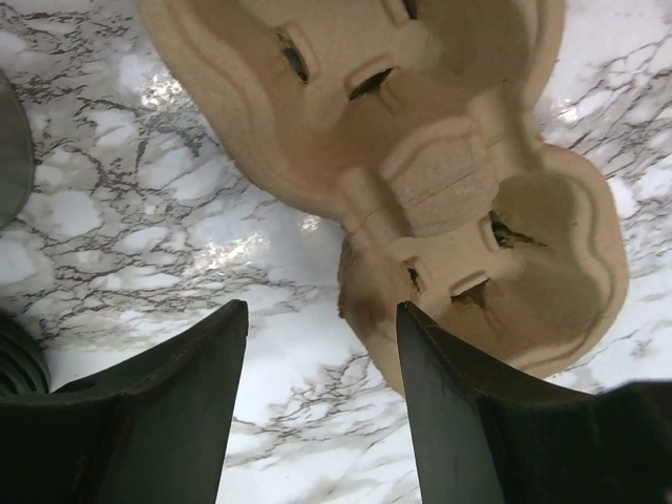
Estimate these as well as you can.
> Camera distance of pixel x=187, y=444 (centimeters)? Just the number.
9.0
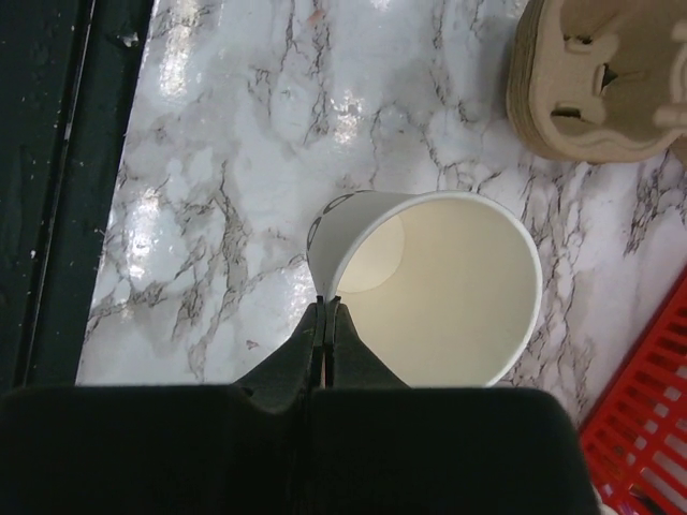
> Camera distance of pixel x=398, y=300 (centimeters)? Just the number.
23.6
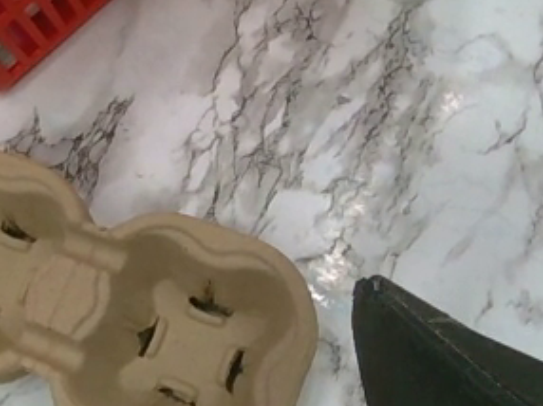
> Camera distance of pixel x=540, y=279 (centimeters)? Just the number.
38.0
